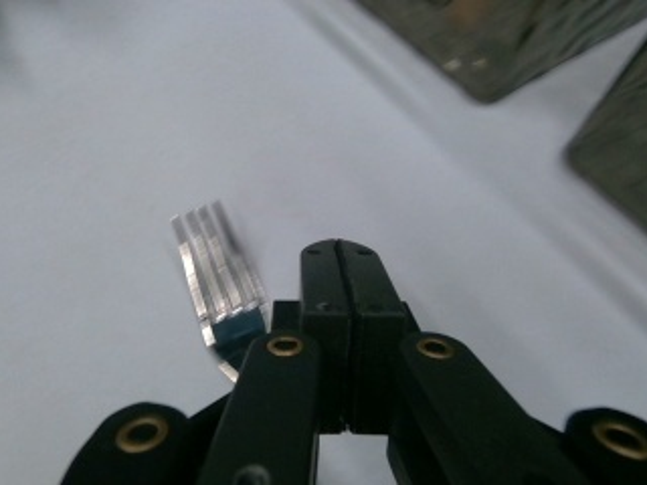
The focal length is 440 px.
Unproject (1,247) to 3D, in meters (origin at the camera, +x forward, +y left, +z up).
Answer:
(0.178, 0.138, -0.002)

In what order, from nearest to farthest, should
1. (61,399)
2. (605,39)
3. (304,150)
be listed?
(61,399) → (304,150) → (605,39)

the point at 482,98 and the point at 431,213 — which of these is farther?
the point at 482,98

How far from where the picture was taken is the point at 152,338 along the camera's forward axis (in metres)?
0.158

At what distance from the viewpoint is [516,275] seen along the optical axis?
169 millimetres

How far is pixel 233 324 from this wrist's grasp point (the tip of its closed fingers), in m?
0.061

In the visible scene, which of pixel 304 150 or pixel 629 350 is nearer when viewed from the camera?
pixel 629 350

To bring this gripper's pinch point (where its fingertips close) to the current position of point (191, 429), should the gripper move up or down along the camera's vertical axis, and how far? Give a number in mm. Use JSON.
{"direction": "down", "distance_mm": 18}

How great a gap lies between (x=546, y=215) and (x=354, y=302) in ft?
0.433

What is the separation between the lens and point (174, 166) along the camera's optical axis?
7.71 inches

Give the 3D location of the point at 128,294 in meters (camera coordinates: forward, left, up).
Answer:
(0.167, 0.076, -0.020)

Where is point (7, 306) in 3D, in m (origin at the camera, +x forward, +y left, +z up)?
(0.165, 0.126, -0.025)

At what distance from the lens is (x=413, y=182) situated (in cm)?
18.9

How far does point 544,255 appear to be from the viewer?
17.3 centimetres

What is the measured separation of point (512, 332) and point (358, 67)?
144 millimetres

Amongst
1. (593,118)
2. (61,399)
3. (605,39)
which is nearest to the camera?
(61,399)

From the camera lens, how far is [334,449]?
140 millimetres

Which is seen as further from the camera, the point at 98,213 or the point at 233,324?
the point at 98,213

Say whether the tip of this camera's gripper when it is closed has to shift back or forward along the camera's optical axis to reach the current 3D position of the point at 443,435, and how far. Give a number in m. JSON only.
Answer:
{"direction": "back", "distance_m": 0.057}

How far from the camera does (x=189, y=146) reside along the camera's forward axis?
201 millimetres

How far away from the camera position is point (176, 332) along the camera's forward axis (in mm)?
159

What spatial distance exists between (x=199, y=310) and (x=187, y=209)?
47 millimetres

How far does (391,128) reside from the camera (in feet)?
0.668

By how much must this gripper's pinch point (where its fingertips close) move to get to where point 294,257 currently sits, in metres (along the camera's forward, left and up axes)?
(0.061, 0.012, 0.001)

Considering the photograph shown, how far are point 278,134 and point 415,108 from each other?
2.57 inches

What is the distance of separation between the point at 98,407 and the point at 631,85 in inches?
8.27

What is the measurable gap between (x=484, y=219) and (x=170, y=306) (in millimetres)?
128
